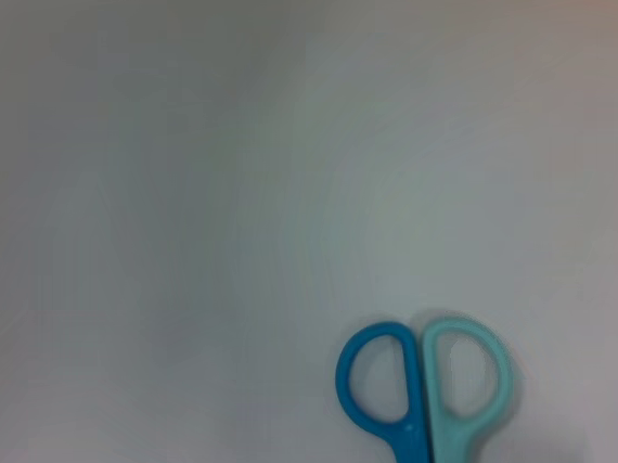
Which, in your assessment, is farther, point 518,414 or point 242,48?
point 242,48

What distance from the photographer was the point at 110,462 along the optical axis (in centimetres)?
21.7

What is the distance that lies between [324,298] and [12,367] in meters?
0.109

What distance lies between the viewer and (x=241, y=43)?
0.761ft

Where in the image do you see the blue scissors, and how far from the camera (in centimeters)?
[425, 391], 20.1 centimeters

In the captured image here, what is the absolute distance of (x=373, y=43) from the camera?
0.740 feet

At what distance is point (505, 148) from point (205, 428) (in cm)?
13.4

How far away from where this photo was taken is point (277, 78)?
0.228 meters

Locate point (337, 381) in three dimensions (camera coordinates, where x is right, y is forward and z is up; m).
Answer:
(0.009, 0.202, -0.046)

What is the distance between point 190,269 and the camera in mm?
223

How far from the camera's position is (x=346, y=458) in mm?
207

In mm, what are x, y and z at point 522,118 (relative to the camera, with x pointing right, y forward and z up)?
(70, 215, 37)

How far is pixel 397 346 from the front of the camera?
20.8 centimetres

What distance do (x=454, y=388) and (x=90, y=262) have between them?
128mm

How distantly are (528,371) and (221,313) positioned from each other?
0.099 m

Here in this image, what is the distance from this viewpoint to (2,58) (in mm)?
244

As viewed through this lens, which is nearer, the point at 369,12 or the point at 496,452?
the point at 496,452
